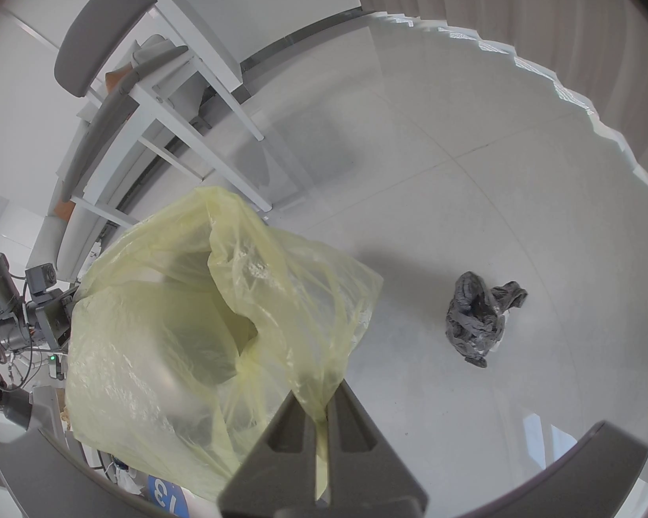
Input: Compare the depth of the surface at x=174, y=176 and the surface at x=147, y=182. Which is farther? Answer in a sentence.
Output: The farther one is the surface at x=147, y=182.
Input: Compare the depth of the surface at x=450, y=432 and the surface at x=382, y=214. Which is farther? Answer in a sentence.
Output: The farther one is the surface at x=382, y=214.
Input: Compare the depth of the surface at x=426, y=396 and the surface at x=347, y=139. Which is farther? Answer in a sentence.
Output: The farther one is the surface at x=347, y=139.
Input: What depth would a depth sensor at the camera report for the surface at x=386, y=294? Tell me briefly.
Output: About 0.369 metres from the camera.
